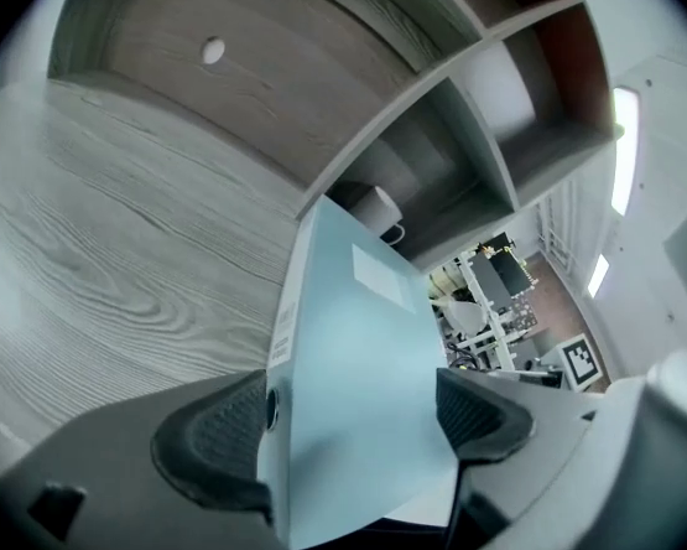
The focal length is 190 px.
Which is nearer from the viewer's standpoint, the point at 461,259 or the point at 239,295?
the point at 239,295

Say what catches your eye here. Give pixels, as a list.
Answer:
- folder (358, 371)

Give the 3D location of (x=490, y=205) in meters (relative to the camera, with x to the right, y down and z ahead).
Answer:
(0.277, -0.136, 0.283)

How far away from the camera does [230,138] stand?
0.858ft

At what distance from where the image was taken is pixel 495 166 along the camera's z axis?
0.661 feet

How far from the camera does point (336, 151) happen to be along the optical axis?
299 mm

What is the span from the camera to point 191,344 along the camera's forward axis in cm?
12.5

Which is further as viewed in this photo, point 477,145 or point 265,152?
point 265,152

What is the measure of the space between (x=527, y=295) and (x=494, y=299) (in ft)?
1.33

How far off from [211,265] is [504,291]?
7.930ft

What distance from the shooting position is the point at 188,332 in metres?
0.13

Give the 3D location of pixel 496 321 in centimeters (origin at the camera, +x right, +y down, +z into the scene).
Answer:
(165.2, 49.6, 160.8)

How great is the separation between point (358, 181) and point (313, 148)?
0.10m

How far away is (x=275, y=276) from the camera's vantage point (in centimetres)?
21.9

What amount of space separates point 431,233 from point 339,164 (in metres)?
0.25

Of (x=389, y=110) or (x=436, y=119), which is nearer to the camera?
(x=389, y=110)

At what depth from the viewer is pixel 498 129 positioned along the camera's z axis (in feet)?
0.79

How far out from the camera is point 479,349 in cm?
182.1
